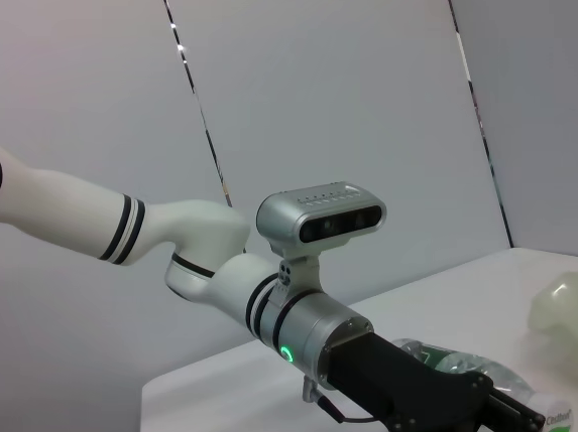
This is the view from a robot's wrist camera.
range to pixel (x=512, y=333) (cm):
63.6
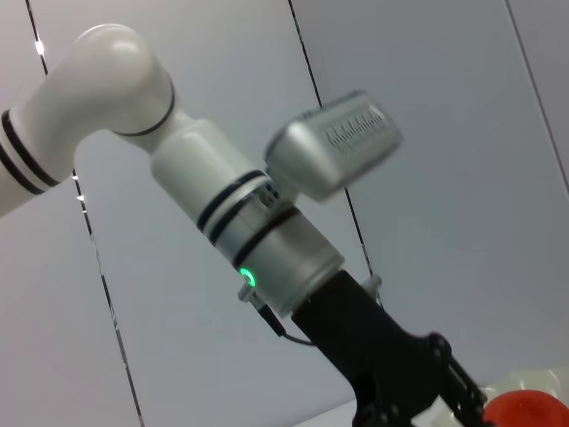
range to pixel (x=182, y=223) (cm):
87.5
